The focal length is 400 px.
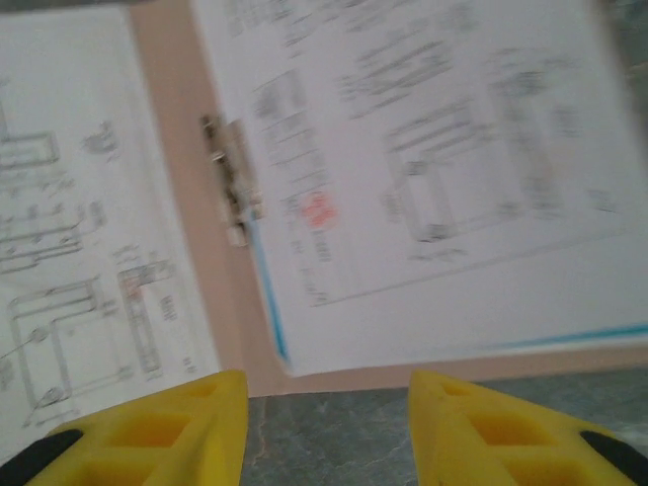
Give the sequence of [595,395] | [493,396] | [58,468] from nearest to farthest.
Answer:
[58,468], [493,396], [595,395]

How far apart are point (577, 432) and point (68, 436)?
0.082 metres

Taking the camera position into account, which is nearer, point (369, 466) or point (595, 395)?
point (595, 395)

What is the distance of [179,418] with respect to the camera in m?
0.070

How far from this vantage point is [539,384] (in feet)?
0.631

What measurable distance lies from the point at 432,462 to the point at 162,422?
5.1 centimetres

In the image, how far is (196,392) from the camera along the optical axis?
79 millimetres

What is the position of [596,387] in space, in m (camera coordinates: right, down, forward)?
(0.124, 0.068, 0.181)

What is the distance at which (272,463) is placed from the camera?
0.280 m

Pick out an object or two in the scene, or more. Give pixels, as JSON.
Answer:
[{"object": "teal-blue sheet", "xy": [265, 295]}, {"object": "metal fastener", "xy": [232, 182]}]

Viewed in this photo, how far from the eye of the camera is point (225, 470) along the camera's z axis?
7.6cm

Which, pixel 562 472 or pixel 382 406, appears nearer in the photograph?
pixel 562 472

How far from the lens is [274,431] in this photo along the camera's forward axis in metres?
0.276

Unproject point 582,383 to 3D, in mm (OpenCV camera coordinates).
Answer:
(119, 67, 184)

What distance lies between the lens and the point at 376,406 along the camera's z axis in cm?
23.7

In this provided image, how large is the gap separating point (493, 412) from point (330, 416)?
202 millimetres

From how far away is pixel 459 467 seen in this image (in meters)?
0.061

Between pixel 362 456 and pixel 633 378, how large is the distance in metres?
0.152
